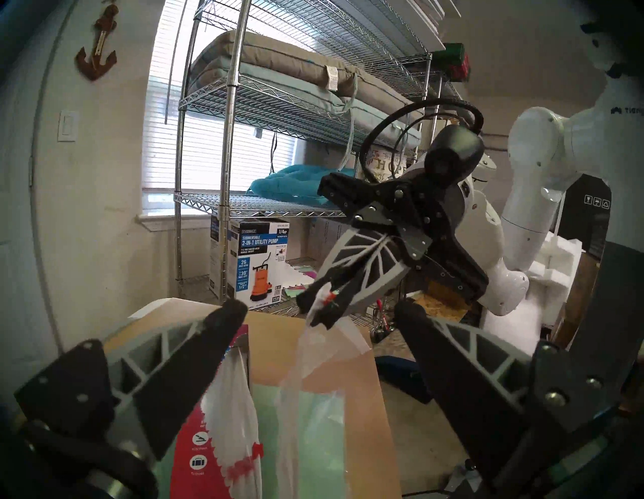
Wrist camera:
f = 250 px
> What is the distance between the camera and the point at [104, 166]?
Looks like 785 mm.
> The point at [387, 380] is how far from the camera?
1421 mm from the camera.
> Compute the depth of the point at [360, 475] in camera coordinates.
It's 227 mm away.
> The point at [128, 336] or the point at [202, 45]: which one is farther away from the camera?
The point at [202, 45] is deeper.
> Please tell me the depth of the point at [190, 134] as seen from the camera.
About 1040 mm.
